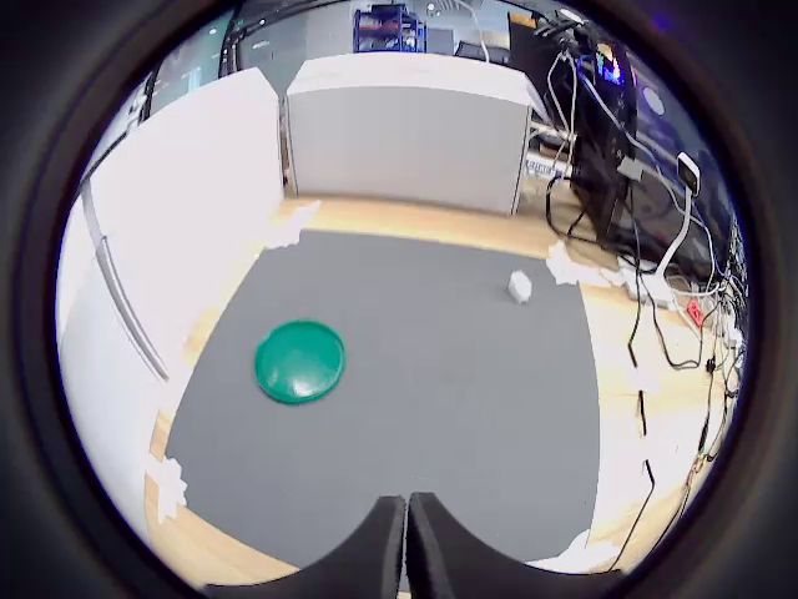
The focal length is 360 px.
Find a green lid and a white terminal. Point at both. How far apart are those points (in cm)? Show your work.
Green lid: at (299, 362), depth: about 29.8 cm
White terminal: at (520, 287), depth: about 34.9 cm
Gap in the image plane: about 22.2 cm
Depth gap = 34.9 - 29.8 = 5.1 cm
Straight-line distance = sqrt(gap in the image plane^2 + depth gap^2) = sqrt(22.2^2 + 5.1^2) = 22.8 cm
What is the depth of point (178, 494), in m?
0.188
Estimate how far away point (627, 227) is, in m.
0.389
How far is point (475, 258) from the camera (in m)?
0.402
